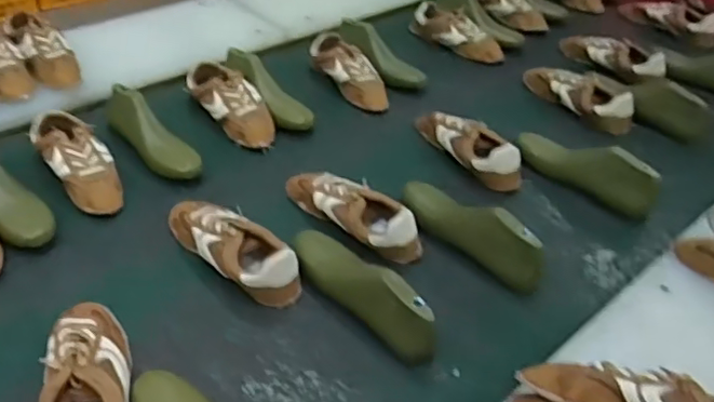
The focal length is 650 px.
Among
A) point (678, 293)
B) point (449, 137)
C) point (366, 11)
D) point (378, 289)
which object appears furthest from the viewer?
point (366, 11)

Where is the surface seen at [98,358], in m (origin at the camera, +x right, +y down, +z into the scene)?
(-0.287, 0.174, 0.690)

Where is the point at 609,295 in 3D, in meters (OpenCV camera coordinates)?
(0.337, 0.128, 0.936)

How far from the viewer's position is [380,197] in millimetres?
954

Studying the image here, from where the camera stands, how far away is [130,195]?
970mm

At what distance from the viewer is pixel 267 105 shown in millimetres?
1165

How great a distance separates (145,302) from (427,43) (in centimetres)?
102.7

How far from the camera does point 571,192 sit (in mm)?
1177

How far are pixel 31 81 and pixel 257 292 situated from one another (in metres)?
0.60

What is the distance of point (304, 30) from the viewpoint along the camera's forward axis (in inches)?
57.41

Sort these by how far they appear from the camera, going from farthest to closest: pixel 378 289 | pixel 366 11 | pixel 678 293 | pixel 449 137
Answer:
pixel 366 11
pixel 449 137
pixel 678 293
pixel 378 289

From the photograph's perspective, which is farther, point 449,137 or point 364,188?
point 449,137

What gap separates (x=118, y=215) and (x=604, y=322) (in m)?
0.69

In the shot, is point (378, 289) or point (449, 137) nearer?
point (378, 289)

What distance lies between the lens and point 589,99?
1345mm

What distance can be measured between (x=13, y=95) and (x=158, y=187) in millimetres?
328

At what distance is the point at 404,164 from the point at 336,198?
0.22m

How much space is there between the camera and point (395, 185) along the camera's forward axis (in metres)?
1.11

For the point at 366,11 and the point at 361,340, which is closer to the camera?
the point at 361,340

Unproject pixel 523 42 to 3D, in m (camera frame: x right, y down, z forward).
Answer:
(0.386, -0.379, 1.600)

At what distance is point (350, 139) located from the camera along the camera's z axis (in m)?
1.18

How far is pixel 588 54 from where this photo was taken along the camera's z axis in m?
1.58

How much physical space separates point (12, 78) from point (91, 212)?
34.1 centimetres
